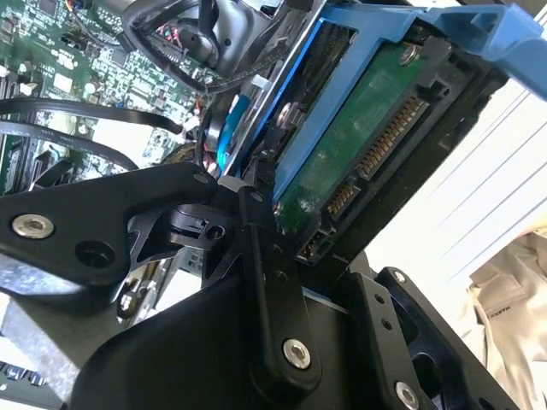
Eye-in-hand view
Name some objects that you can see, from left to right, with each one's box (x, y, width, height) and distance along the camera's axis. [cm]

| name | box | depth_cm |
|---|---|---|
| black cable | [0, 120, 138, 51] | 13.9 |
| black cable | [0, 97, 183, 37] | 16.3 |
| green circuit board | [0, 0, 207, 195] | 27.4 |
| black cable | [68, 9, 55, 41] | 26.4 |
| black cable | [194, 109, 18, 58] | 23.7 |
| black cable | [197, 0, 24, 68] | 20.5 |
| black cable | [208, 43, 82, 51] | 17.6 |
| black cable | [238, 9, 50, 60] | 20.5 |
| green circuit board | [278, 44, 147, 190] | 10.0 |
| beige cloth | [455, 234, 92, 176] | 53.5 |

